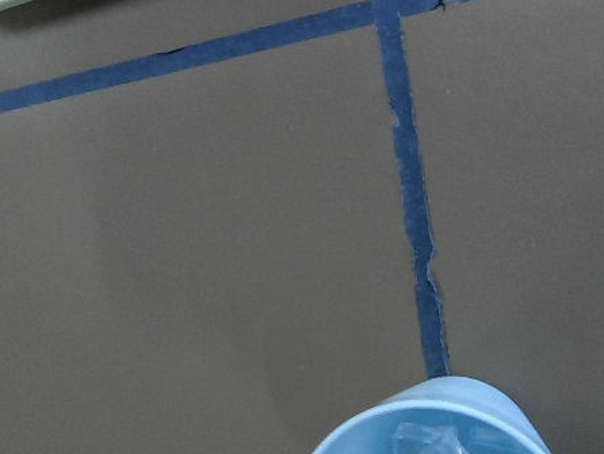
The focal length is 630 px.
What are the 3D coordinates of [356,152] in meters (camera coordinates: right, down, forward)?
(0.022, -0.029, 0.245)

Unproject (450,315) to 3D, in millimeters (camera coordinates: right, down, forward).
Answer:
(56, 33, 232)

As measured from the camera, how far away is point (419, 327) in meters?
0.235

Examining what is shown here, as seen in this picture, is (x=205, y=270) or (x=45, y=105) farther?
(x=45, y=105)

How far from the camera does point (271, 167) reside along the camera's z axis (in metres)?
0.257

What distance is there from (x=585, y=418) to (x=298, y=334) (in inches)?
4.35

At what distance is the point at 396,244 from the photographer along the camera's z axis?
239 millimetres

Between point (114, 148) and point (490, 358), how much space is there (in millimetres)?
181

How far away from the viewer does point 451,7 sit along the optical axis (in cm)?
23.5

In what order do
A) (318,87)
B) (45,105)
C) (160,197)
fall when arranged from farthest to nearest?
(45,105) → (160,197) → (318,87)

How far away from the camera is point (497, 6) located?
0.229m

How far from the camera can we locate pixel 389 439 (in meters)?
0.218

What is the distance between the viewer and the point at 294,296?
25.2cm

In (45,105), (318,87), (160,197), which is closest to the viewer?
(318,87)

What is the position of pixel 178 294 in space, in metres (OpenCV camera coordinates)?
(-0.052, 0.029, 0.269)

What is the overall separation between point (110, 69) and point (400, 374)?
0.181m

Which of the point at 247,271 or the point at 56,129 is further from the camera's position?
the point at 56,129

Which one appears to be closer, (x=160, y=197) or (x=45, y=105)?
(x=160, y=197)

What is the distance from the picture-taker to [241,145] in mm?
261

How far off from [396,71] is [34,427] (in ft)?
0.729

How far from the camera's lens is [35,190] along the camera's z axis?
294 millimetres

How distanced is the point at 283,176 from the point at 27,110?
0.129 m

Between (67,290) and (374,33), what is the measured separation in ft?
0.571
